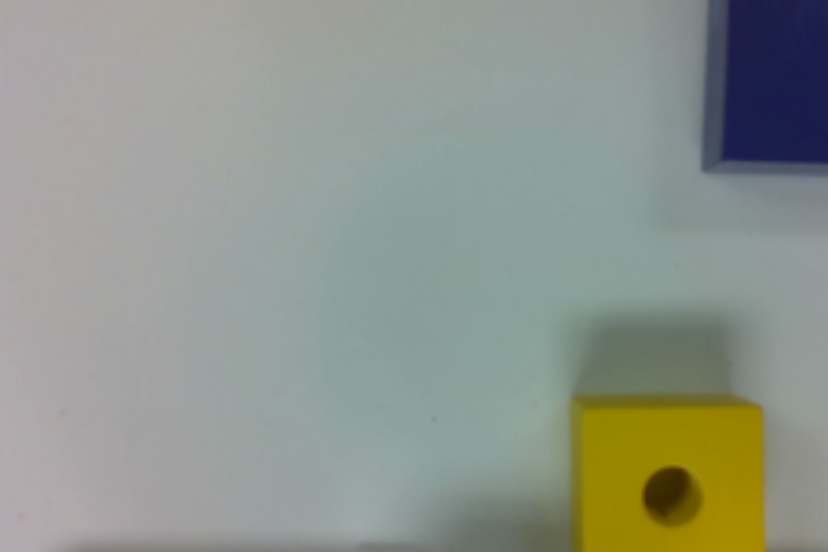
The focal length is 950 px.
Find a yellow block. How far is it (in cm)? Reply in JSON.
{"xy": [671, 466], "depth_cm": 26.3}
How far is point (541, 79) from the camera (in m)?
0.289
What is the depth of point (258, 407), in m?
0.289
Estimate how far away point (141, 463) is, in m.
0.288
